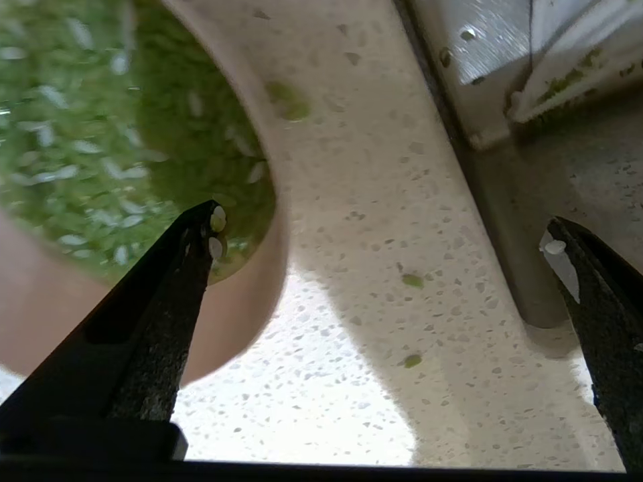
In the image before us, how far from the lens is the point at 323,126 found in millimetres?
138

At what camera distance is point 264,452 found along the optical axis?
215 mm

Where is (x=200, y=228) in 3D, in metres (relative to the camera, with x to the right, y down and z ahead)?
(-0.030, -0.003, 0.109)

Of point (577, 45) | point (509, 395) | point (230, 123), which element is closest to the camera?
point (230, 123)

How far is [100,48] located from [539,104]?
28.9 cm

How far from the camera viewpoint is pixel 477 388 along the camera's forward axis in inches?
7.03

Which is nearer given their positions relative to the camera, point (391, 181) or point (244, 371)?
point (391, 181)

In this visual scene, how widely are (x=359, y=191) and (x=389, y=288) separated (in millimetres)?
40

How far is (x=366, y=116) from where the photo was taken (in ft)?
0.443

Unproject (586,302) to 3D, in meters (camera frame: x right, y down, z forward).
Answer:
(0.060, 0.014, 0.094)

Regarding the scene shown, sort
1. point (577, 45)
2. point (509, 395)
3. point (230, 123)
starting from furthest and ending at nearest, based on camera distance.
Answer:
point (577, 45) > point (509, 395) > point (230, 123)

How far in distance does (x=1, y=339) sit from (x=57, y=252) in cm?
3.2

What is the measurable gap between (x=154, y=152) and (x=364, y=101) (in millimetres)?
68

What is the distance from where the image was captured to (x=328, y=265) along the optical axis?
162 mm

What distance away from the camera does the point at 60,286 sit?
0.152m

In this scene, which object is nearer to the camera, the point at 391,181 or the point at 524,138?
the point at 391,181

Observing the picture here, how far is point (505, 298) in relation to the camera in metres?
0.158

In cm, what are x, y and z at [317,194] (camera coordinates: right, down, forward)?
(-0.1, -1.6, 14.9)

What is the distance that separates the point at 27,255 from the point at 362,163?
116 mm

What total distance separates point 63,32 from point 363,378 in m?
0.160

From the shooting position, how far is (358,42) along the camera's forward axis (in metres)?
0.128

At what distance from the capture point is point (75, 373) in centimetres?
7.0
